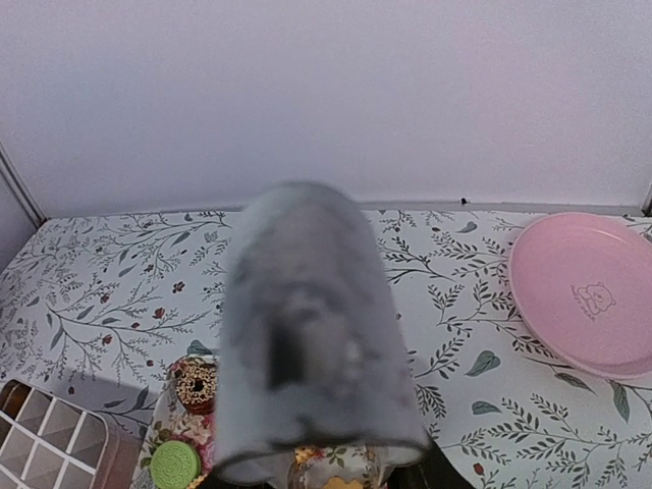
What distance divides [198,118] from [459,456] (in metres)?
0.461

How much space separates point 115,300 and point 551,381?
474 millimetres

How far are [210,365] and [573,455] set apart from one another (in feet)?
0.987

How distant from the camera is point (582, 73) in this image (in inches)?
11.06

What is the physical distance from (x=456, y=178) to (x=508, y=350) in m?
0.232

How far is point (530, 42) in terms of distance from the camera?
10.94 inches

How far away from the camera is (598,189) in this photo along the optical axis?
1.206ft

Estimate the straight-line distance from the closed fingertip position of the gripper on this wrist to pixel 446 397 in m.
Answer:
0.181

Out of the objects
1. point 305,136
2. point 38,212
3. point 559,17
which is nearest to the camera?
point 559,17

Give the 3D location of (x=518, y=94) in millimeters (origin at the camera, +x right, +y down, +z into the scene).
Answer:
(210, -164, 320)

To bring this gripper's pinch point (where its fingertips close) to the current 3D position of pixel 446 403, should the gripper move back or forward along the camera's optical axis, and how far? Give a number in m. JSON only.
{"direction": "forward", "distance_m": 0.140}

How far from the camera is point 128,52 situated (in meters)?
0.357

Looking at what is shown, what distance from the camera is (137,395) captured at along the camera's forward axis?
0.275 metres

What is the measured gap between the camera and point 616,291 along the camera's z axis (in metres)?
0.257

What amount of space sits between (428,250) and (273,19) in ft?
0.977

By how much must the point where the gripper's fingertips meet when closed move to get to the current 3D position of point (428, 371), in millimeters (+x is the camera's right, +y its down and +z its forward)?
(79, 50, 164)

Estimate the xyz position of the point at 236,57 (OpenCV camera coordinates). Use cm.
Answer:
(-10.4, -21.3, 35.2)

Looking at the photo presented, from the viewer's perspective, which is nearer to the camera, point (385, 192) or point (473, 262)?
point (473, 262)

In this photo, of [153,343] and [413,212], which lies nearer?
[153,343]

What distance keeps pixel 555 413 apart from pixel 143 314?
41.5 cm

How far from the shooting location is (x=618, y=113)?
0.294m

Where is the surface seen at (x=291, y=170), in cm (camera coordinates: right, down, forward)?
(-4.6, -9.4, 44.6)

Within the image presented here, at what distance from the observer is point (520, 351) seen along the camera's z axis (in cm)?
25.0

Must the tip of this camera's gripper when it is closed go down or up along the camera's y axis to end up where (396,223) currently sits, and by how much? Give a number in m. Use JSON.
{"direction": "up", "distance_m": 0.074}

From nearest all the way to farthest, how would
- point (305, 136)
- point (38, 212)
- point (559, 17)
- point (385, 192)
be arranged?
1. point (559, 17)
2. point (305, 136)
3. point (385, 192)
4. point (38, 212)

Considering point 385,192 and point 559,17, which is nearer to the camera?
point 559,17

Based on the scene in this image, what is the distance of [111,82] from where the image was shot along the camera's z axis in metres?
0.389
